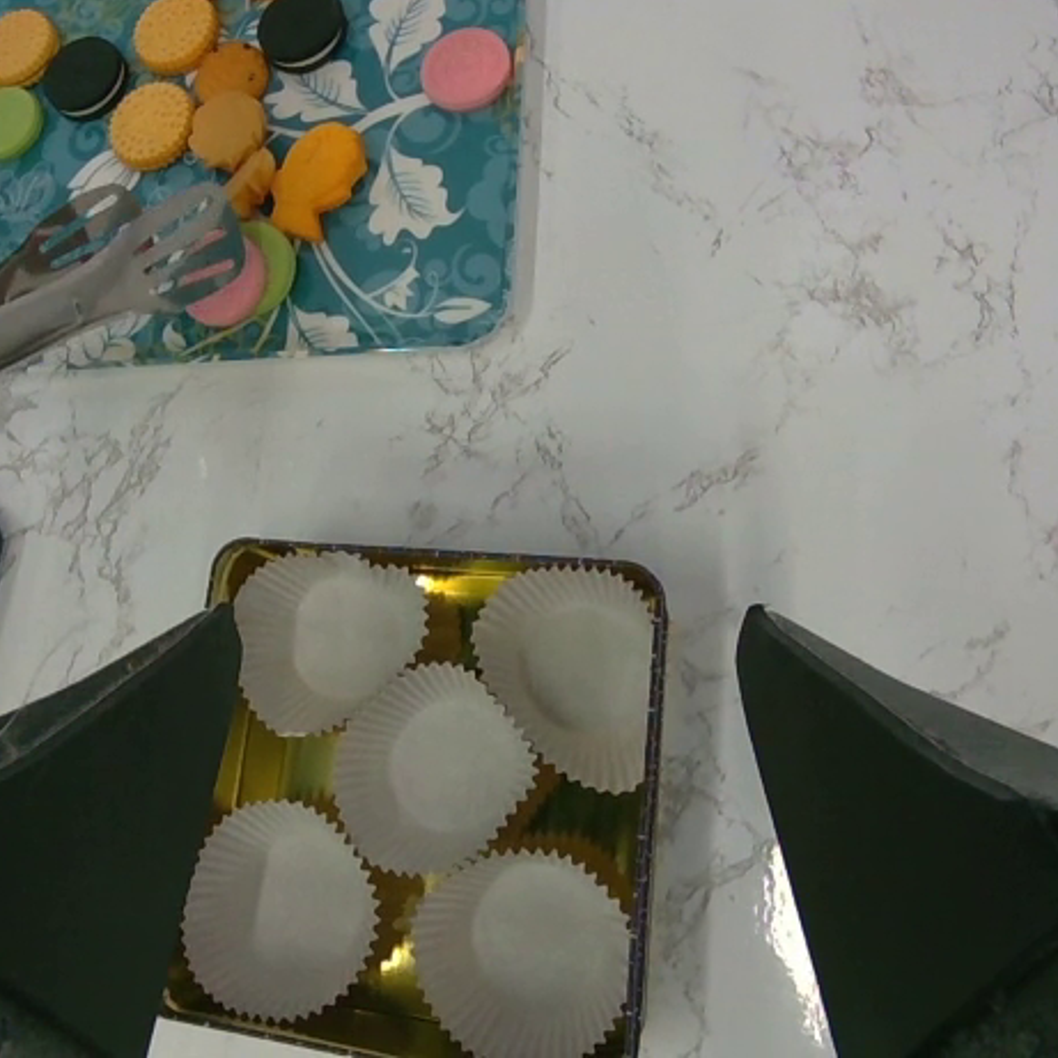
Input: I'd like to know the width of the pink cookie near (469, 65). Roughly is fine.
Output: 4 cm
Input: i need the depth for the tray near (384, 1017)
Roughly is fine.
Output: 31 cm
Input: Estimate the real-world distance between the orange cookie near (154, 118) and the tray near (384, 1017). Roughly is fine.
Output: 42 cm
